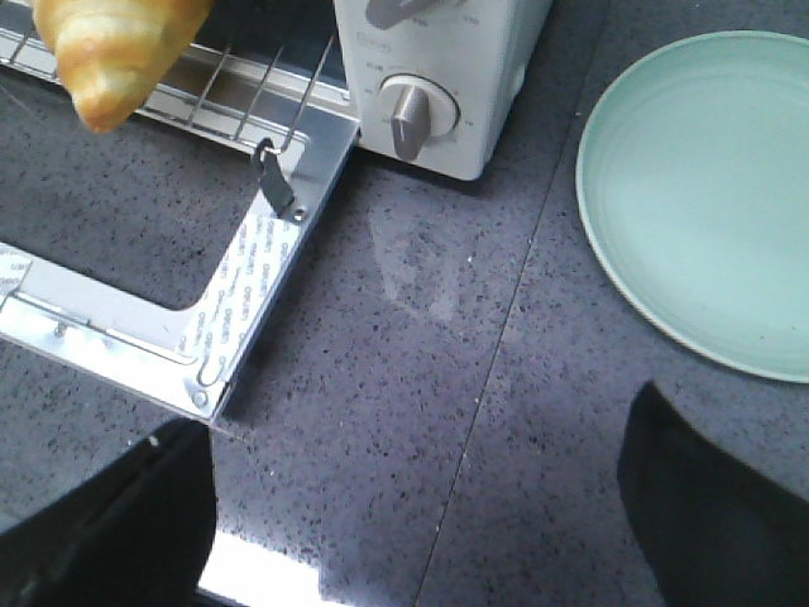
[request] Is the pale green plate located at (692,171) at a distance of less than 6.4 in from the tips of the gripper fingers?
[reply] No.
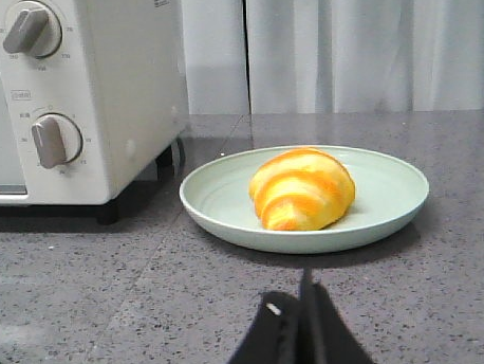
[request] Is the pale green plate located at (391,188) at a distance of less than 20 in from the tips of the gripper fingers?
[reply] Yes.
